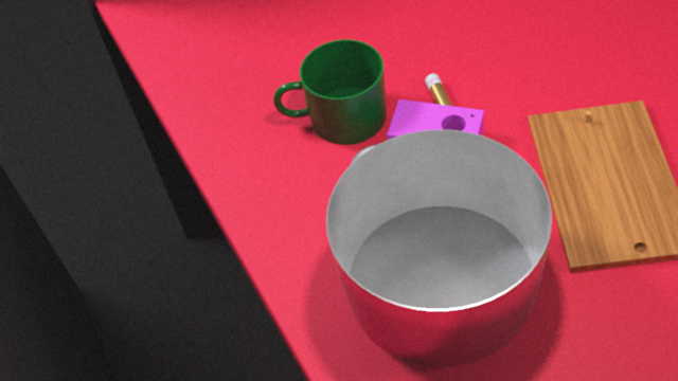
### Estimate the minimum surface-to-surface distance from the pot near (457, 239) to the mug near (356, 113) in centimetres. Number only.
11.3

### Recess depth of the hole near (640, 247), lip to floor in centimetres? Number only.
0.8

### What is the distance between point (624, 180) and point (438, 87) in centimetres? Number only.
25.3

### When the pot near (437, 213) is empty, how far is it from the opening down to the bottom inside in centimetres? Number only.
12.0

